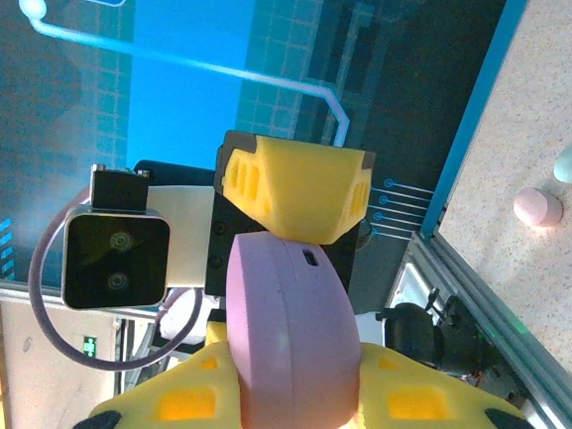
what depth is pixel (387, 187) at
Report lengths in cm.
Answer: 78 centimetres
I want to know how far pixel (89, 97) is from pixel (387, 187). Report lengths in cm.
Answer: 58 centimetres
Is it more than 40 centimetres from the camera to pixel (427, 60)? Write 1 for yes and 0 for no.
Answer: 1
